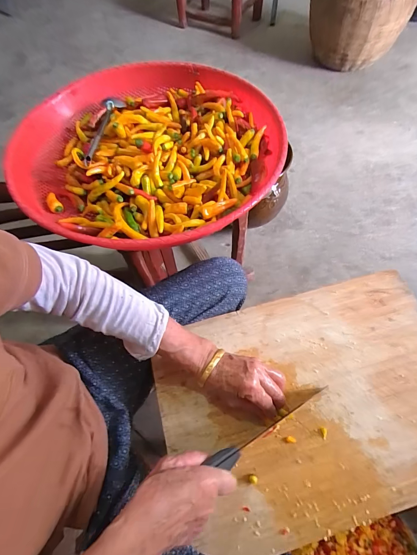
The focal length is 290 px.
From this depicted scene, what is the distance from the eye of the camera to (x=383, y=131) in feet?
3.702

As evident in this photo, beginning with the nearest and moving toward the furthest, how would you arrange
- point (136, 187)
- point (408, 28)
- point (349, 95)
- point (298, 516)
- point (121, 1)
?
1. point (298, 516)
2. point (136, 187)
3. point (349, 95)
4. point (408, 28)
5. point (121, 1)

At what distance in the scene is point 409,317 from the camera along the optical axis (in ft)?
1.553

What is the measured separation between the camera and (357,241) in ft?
2.998

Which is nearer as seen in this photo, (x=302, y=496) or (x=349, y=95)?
(x=302, y=496)

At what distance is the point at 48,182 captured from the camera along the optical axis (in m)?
0.544

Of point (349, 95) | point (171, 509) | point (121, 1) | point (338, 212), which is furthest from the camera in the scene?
point (121, 1)

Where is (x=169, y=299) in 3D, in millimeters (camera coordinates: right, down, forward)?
(-59, 34, 448)

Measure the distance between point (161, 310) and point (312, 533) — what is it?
338 mm

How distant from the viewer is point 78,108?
636mm

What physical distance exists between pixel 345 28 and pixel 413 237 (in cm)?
85.4

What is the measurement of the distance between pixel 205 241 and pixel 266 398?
2.112 feet

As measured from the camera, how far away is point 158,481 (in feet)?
0.928

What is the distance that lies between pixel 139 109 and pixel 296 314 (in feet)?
1.652

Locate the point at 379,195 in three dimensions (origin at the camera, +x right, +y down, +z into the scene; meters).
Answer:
(0.578, -0.276, 0.985)

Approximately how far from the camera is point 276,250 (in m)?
0.908

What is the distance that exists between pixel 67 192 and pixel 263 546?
594 millimetres

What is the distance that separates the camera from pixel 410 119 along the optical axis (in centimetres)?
118.0

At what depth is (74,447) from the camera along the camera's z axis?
0.330 meters

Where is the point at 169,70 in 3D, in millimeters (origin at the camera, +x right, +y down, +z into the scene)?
(-82, -434, 626)

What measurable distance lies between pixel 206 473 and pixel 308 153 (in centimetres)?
109.8

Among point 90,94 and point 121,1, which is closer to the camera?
point 90,94

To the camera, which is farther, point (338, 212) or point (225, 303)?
point (338, 212)
